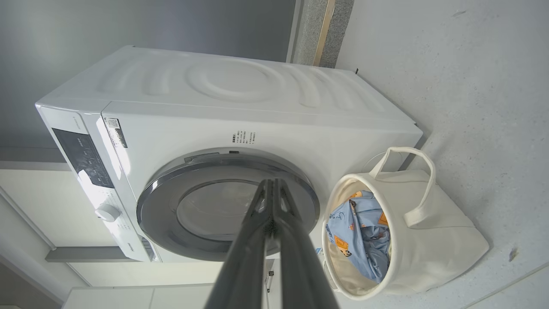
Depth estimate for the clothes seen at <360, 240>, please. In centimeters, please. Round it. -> Looks like 45 cm.
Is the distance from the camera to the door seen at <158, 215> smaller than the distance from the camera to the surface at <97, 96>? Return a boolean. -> false
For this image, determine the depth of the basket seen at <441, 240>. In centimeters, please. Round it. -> About 36 cm.
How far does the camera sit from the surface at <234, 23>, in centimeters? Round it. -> 112 cm from the camera.
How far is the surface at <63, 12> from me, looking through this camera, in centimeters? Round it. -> The surface at <63, 12> sits about 95 cm away.
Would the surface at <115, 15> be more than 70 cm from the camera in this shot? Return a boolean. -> true
